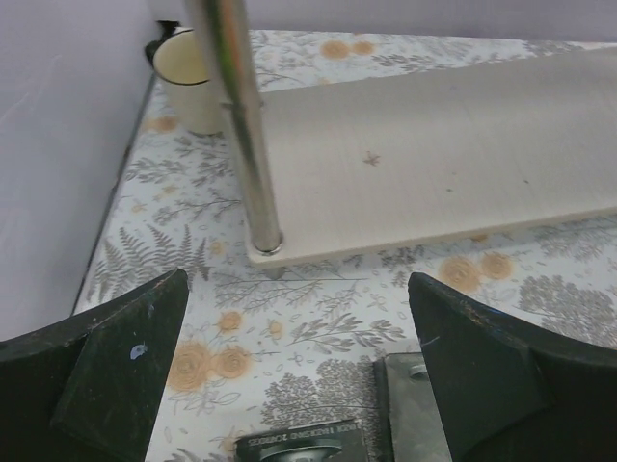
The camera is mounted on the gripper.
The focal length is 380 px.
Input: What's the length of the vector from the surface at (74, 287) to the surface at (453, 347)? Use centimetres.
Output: 41.8
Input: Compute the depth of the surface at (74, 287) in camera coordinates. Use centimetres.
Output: 40.8
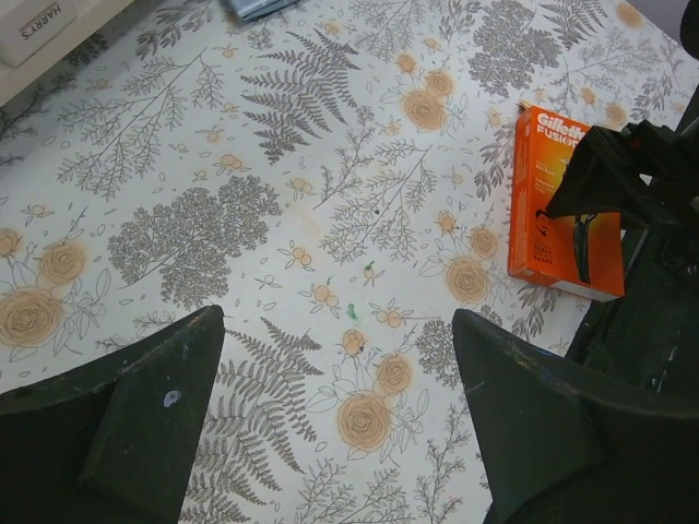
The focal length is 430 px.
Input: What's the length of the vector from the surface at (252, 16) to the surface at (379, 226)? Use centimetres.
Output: 22.5
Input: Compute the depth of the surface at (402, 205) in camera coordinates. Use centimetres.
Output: 37.4
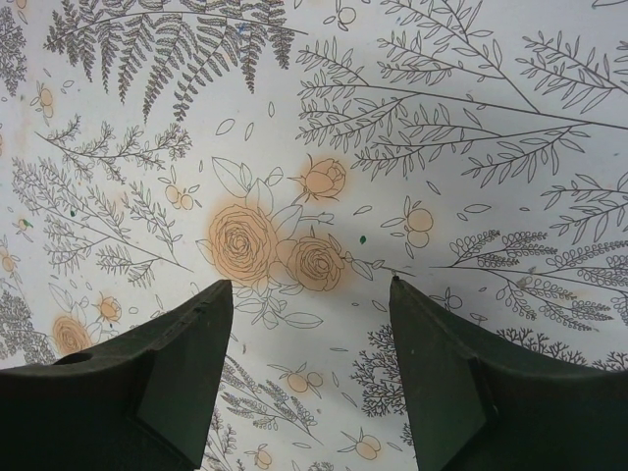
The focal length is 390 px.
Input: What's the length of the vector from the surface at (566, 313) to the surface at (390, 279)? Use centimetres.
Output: 6.7
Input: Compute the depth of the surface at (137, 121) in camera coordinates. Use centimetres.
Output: 20.3
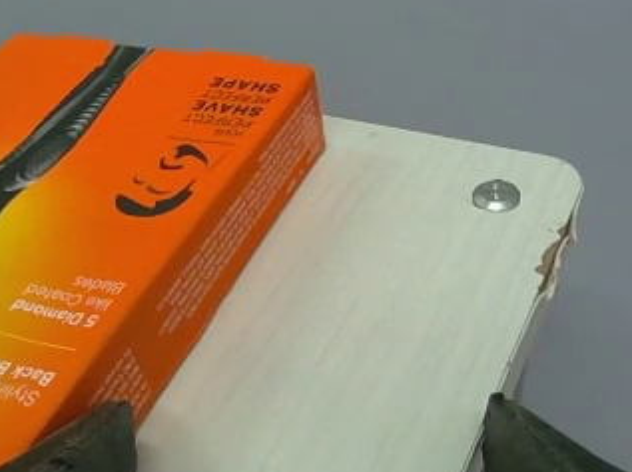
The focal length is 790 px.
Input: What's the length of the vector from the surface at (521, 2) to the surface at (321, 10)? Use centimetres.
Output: 8.3
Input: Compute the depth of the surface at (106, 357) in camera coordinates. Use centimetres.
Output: 14.5
